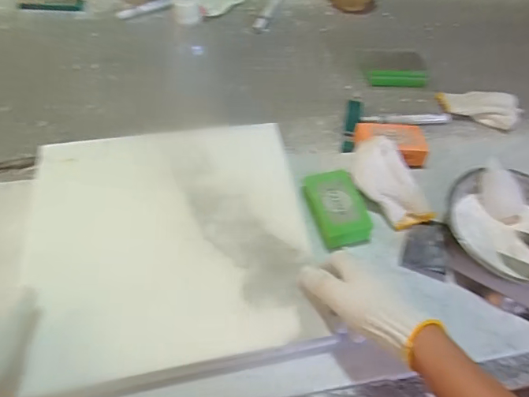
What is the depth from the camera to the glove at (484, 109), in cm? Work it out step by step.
Edge pixels: (436, 94), (520, 115)
Physical size across the line of sight ≈ 14.3 cm
Size in the image = sqrt((520 - 436)^2 + (115 - 94)^2) = 87 px
Focal length ≈ 440 px
Distance from the camera = focal length * physical size / size in the image = 440 * 14.3 / 87 = 72.3 cm
